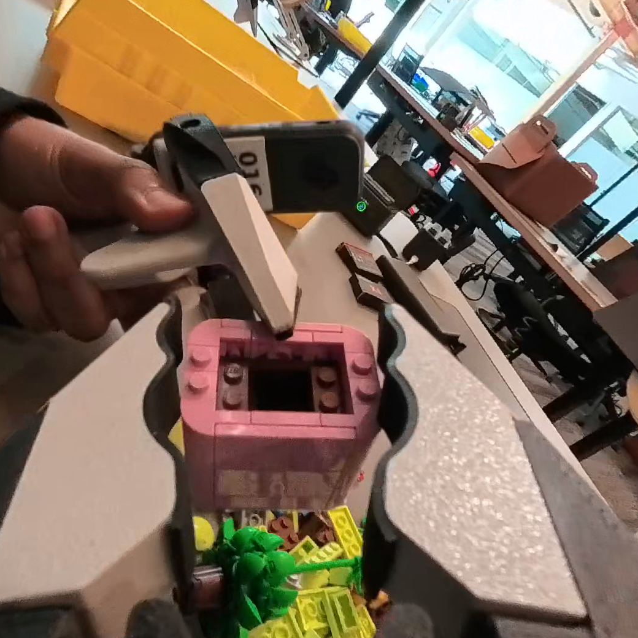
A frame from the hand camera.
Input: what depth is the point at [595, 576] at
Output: ~0.07 m
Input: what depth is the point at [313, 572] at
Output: ~0.23 m
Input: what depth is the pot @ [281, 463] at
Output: ~0.12 m
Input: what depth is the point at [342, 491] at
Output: ~0.13 m
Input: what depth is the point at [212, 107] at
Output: ~0.43 m
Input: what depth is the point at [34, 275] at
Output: ~0.19 m
